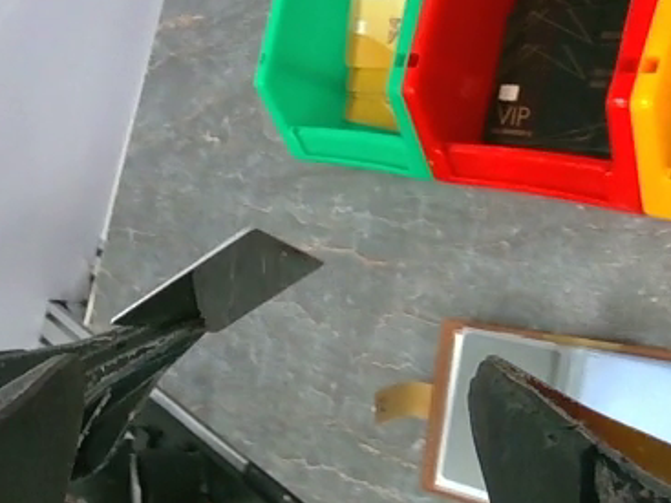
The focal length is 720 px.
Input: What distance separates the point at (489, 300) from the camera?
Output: 16.9 inches.
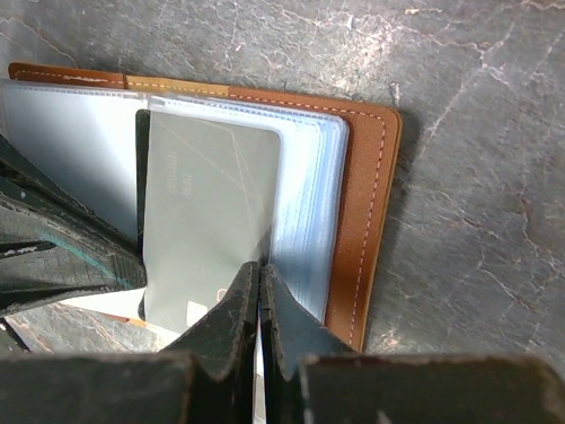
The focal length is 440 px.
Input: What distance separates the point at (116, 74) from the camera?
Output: 6.3 inches.
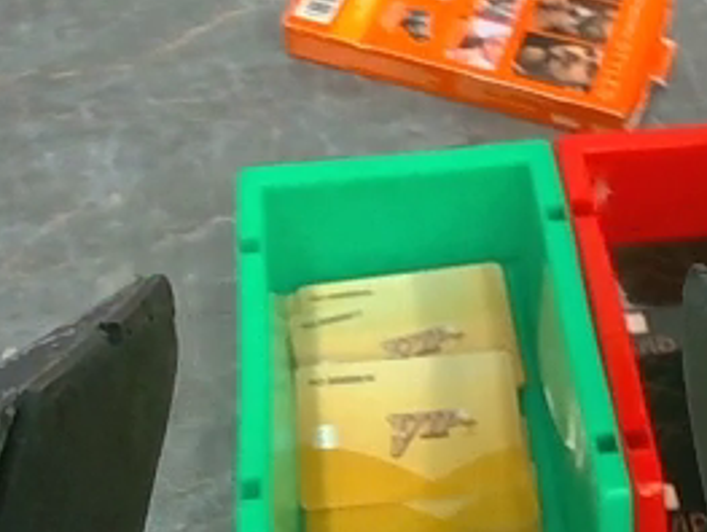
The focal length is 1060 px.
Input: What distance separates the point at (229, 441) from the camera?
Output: 16.9 inches.
